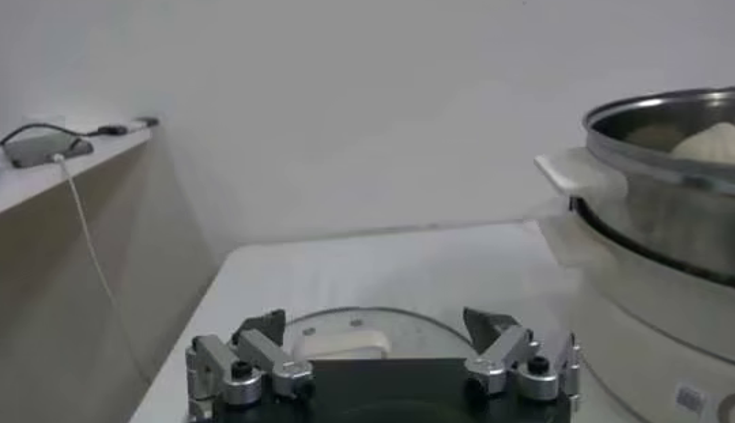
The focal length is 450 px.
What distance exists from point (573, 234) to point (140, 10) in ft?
2.087

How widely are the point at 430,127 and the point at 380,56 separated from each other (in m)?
0.127

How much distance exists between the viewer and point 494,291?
21.79 inches

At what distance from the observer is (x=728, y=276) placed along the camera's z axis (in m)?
0.275

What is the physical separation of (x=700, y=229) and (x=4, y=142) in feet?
2.241

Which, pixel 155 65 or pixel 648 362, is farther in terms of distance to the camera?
pixel 155 65

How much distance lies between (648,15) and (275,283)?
0.624 m

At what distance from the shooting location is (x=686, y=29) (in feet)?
2.043

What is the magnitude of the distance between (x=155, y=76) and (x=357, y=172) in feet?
1.109

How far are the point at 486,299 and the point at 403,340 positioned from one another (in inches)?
4.84

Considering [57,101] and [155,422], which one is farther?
[57,101]

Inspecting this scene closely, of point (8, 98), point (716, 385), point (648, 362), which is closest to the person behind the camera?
point (716, 385)

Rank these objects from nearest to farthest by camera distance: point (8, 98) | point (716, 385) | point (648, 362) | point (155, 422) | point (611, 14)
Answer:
point (716, 385)
point (648, 362)
point (155, 422)
point (611, 14)
point (8, 98)

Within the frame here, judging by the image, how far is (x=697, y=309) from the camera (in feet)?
0.970

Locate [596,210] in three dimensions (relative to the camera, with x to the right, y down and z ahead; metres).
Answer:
(0.181, -0.001, 0.361)

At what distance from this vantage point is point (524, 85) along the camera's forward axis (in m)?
0.655

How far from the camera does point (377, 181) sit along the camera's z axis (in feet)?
2.346

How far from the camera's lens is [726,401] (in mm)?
297

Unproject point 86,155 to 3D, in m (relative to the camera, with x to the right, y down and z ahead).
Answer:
(-0.339, -0.067, 0.525)

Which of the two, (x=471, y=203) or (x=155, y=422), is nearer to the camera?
(x=155, y=422)

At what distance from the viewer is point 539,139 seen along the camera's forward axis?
26.93 inches

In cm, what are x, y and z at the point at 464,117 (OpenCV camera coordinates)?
(14.4, -13.9, 67.5)

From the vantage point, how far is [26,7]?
0.631m
